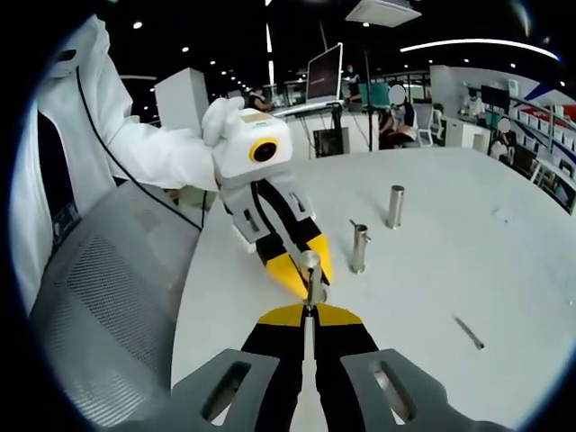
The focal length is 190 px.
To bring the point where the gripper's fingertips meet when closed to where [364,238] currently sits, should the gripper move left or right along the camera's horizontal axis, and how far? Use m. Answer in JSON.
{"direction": "right", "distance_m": 0.060}

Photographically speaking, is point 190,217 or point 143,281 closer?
point 143,281

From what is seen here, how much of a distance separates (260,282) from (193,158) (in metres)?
0.185

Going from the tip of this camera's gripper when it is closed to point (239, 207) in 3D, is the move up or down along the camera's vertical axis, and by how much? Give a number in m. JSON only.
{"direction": "up", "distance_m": 0.074}

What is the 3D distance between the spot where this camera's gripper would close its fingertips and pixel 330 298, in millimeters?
75

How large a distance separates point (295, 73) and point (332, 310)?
5.383 metres

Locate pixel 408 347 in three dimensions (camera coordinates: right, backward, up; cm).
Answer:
(10.0, -12.6, -11.9)

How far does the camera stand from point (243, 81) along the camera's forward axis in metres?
3.959

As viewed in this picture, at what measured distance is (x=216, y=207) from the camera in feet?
1.340

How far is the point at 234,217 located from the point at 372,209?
0.781 feet

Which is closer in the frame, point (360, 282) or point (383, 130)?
point (360, 282)

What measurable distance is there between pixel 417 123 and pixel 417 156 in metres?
2.024

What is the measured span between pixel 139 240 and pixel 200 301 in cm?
13.6

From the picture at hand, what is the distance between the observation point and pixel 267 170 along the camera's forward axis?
18.2 centimetres

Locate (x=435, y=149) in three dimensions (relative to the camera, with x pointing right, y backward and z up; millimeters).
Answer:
(558, -605, 290)

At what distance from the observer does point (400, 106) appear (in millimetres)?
1809

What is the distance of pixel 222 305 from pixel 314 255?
0.132m

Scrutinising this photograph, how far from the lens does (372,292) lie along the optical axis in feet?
0.614

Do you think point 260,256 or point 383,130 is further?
point 383,130

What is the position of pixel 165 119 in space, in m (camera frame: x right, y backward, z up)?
(-3.461, -3.451, 2.583)

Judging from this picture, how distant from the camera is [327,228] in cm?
29.2

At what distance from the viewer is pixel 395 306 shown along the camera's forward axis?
167 mm

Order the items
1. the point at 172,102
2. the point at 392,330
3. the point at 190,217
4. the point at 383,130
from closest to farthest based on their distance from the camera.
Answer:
1. the point at 392,330
2. the point at 190,217
3. the point at 383,130
4. the point at 172,102

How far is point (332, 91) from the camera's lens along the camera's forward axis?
59.5 centimetres

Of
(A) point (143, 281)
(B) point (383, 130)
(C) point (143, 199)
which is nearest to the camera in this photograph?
(A) point (143, 281)

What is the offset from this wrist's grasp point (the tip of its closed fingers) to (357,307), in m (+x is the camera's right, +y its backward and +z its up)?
(0.056, -0.051, -0.029)

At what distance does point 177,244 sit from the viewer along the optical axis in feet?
0.907
